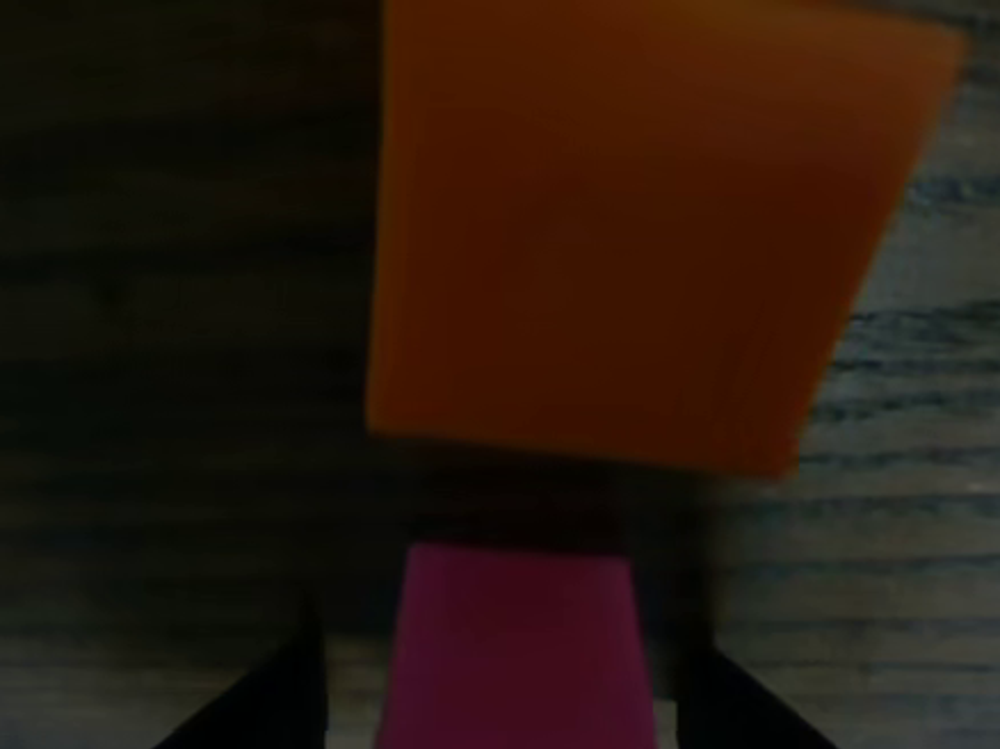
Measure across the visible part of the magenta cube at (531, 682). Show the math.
Actual size ≈ 2.5 cm
Edge pixels: (391, 682), (647, 682)
Size in the image = 647 − 391 = 256 px
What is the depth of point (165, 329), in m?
0.07
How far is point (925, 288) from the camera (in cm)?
6.6
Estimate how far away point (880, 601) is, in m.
0.09
